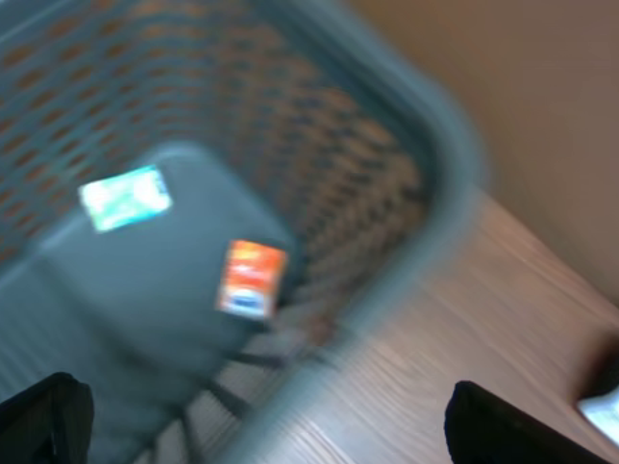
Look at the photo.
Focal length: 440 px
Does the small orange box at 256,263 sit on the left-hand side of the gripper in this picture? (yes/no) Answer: Yes
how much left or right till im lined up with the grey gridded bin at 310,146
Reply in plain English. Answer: Maybe 3.7 cm right.
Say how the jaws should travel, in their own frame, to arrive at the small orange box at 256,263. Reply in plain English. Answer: You'd move 1.0 cm left, 14.6 cm down and 33.2 cm forward.
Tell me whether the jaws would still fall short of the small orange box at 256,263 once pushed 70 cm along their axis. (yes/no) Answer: No
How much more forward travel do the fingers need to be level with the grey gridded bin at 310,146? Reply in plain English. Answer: 29.9 cm ahead.
